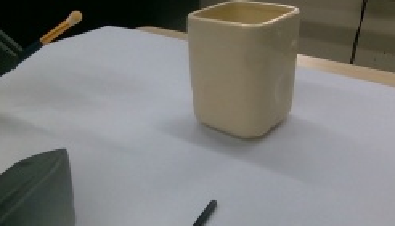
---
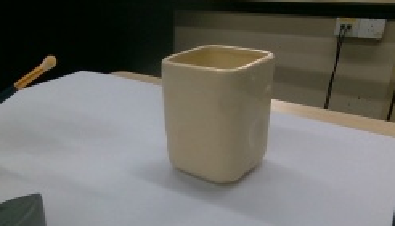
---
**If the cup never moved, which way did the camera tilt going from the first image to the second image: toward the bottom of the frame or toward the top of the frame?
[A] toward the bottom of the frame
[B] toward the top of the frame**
[B]

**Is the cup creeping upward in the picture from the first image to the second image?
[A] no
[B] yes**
[A]

